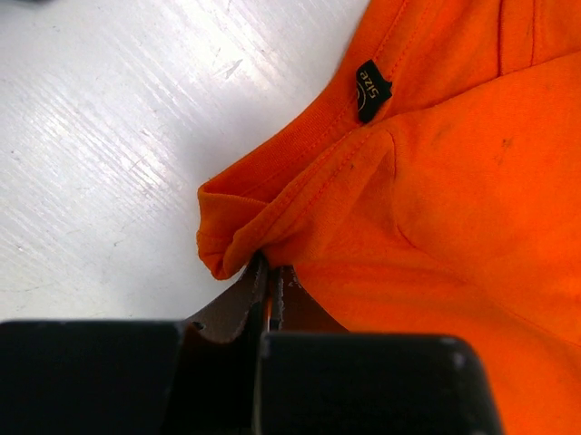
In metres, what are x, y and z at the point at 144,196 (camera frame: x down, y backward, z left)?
(-0.010, -0.148, 0.060)

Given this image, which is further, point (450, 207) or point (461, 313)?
point (461, 313)

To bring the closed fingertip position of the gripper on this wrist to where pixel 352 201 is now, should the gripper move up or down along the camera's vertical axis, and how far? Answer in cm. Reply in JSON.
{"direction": "up", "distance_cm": 2.5}

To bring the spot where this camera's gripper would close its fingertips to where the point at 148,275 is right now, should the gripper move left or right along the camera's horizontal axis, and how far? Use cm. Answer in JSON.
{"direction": "left", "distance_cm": 5.7}

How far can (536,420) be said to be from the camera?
23.0 cm

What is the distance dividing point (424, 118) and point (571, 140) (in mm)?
82

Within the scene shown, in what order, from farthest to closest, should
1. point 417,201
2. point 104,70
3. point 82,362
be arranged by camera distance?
point 417,201
point 104,70
point 82,362

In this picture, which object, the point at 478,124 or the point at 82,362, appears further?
the point at 478,124

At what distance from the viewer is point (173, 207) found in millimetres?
151

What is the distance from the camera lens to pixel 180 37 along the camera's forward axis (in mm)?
133

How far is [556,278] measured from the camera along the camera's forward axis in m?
0.188

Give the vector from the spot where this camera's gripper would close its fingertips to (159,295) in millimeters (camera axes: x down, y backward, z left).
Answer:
(17, -12, 53)

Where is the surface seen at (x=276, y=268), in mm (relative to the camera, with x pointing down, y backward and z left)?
(17, -124, 4)

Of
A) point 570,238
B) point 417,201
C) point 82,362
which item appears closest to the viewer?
point 82,362

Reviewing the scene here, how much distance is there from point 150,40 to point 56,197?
0.236ft

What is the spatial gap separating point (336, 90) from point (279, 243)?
0.218ft

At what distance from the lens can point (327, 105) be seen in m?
0.143

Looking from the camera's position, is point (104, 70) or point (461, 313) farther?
point (461, 313)

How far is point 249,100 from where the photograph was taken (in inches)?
5.66

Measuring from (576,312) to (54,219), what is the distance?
0.881ft

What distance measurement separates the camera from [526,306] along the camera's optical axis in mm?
191

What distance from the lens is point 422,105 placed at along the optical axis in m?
0.153

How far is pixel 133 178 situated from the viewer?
0.145 m

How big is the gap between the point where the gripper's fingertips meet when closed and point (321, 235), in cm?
2.3

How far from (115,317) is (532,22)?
224mm

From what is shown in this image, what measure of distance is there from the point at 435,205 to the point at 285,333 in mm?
142

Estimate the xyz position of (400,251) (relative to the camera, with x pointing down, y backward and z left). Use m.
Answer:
(0.015, -0.166, -0.052)
